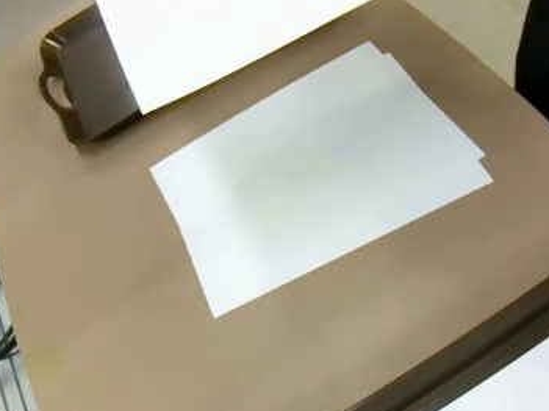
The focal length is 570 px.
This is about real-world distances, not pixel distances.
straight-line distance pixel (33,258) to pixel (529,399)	536 millimeters
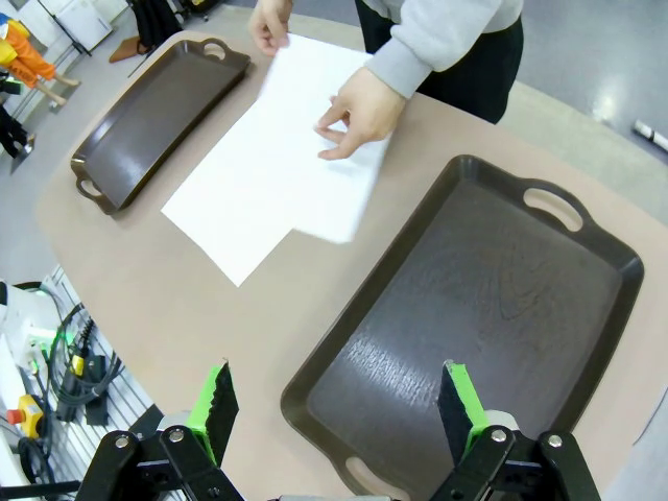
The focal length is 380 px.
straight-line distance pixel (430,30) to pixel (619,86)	1728 millimeters
